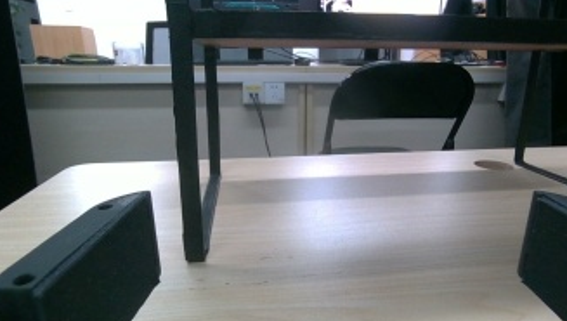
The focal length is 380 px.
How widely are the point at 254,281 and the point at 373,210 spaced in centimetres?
15.5

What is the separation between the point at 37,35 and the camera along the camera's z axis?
3.39 meters

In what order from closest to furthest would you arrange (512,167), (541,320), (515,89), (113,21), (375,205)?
1. (541,320)
2. (375,205)
3. (512,167)
4. (515,89)
5. (113,21)

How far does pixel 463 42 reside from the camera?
246mm

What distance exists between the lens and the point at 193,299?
22.1 cm

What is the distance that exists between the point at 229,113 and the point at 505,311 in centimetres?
138.1

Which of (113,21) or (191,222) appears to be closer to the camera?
(191,222)

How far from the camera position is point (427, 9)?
1776mm

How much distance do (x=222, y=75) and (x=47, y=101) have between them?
63.4 centimetres

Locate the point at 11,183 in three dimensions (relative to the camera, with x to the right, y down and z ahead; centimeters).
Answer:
(-78.4, 6.6, 111.4)

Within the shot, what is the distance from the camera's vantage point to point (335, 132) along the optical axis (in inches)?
57.70

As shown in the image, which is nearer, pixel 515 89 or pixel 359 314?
pixel 359 314

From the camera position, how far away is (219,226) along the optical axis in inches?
12.78

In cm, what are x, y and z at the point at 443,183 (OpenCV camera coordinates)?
(18.1, 2.6, 41.8)

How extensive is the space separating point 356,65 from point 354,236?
143.3cm

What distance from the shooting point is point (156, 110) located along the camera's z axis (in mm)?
1461

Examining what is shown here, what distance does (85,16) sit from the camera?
3.61 metres

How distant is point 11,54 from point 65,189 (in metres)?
0.90

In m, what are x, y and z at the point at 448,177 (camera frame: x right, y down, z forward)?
(0.194, 0.021, 0.436)

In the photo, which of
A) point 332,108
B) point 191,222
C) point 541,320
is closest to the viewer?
point 541,320

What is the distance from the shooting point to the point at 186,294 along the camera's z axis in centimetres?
22.7

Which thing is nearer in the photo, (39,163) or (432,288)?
(432,288)

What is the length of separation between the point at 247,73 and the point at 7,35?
2.438 feet
